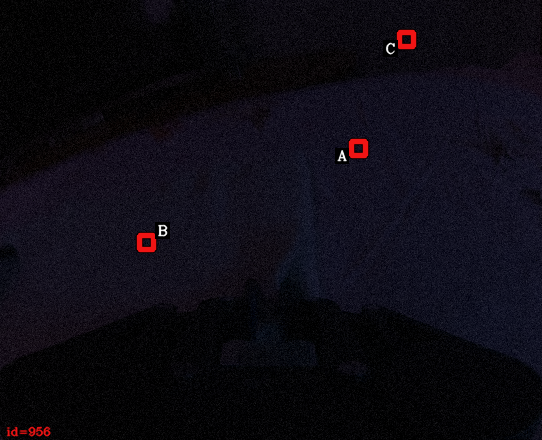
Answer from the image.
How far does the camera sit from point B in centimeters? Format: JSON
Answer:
{"result_cm": 22}
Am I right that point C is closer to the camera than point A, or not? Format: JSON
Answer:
{"result": false}
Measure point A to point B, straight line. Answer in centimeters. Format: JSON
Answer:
{"result_cm": 22}
